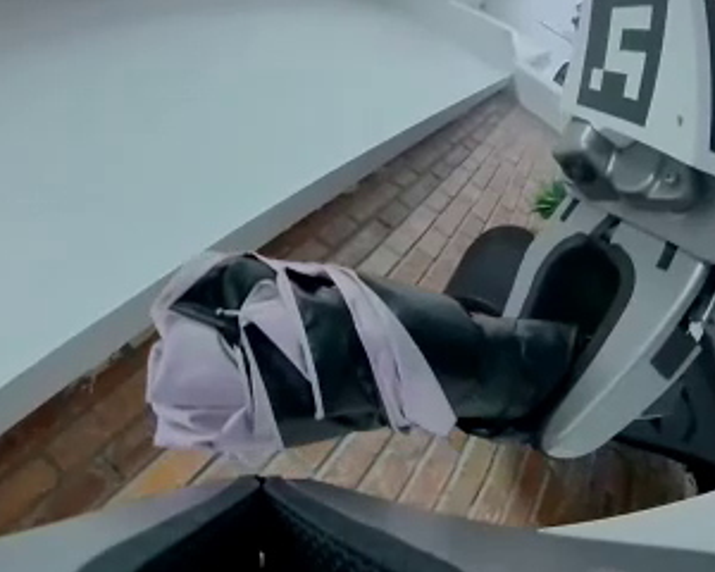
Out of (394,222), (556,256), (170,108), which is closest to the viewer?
(556,256)

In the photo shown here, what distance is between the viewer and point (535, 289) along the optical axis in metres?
0.198

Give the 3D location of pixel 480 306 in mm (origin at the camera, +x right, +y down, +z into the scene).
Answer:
(211, 33, 629)

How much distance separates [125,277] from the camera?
1.177ft

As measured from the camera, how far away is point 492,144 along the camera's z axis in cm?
149.1

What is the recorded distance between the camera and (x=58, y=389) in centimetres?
32.1

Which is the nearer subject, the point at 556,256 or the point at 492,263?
the point at 556,256

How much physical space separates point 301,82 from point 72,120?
1.865 feet

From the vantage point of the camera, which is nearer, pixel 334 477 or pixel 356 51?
pixel 334 477

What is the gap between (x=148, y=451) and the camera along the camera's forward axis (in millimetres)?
376

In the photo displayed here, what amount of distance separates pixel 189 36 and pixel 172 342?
1.120 meters

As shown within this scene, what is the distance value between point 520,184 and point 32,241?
1467 millimetres

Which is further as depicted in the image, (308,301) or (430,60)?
(430,60)

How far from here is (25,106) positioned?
454 mm

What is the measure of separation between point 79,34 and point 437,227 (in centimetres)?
111.0

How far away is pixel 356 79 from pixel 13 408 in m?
1.114

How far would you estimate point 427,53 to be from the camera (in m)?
1.585

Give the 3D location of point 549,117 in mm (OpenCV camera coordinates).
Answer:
(1283, -1071, 2230)

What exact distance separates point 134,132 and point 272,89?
0.378m

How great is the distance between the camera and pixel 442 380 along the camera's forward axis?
0.130 m

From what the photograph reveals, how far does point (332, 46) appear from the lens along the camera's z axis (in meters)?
1.143

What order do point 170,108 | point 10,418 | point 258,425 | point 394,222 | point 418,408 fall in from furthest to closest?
point 394,222
point 170,108
point 10,418
point 418,408
point 258,425

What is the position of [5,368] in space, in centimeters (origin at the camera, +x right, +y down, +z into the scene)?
(-34.0, 8.2, 24.0)
